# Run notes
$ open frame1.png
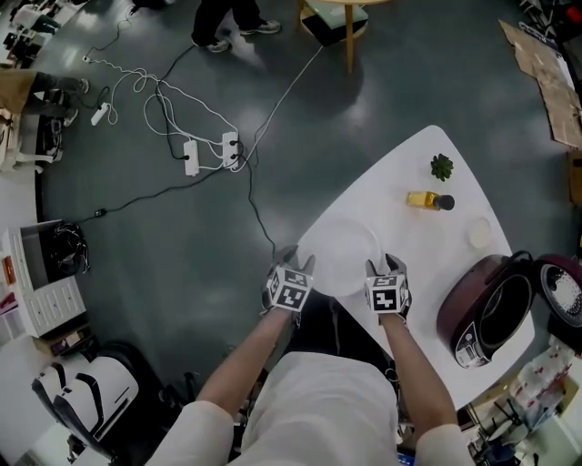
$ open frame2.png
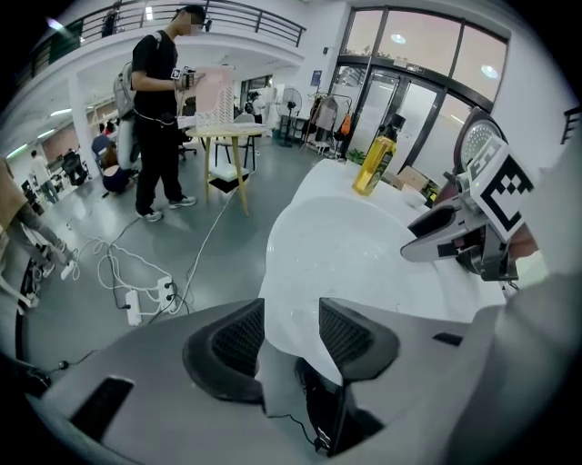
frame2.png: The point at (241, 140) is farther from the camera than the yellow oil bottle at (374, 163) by 1.14 meters.
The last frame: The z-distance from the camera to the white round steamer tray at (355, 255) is 0.15 meters.
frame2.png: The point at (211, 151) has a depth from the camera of 2.09 meters.
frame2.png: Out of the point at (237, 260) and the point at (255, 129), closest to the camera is the point at (255, 129).
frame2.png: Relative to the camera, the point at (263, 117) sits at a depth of 3.53 meters.
